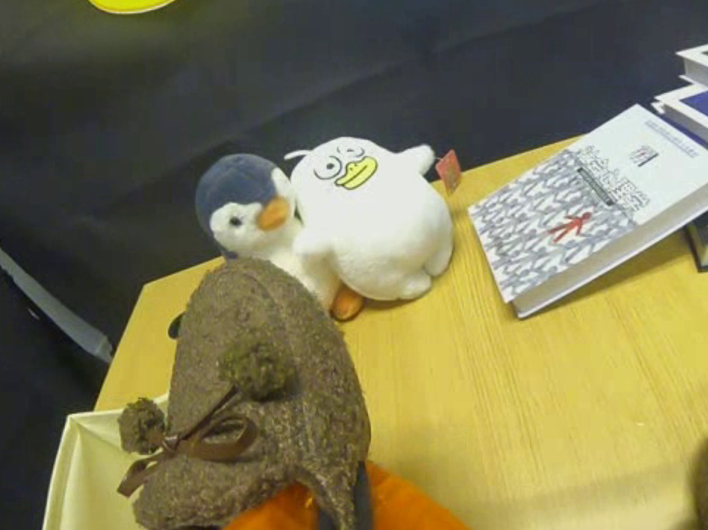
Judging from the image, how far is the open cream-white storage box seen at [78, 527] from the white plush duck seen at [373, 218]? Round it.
Around 0.40 metres.
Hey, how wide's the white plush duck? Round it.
Close to 0.15 metres.
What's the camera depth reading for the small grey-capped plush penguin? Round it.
It's 0.44 metres away.
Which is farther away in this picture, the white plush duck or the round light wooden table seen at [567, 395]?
That would be the white plush duck.
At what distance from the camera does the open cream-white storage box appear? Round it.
0.25 metres or so.
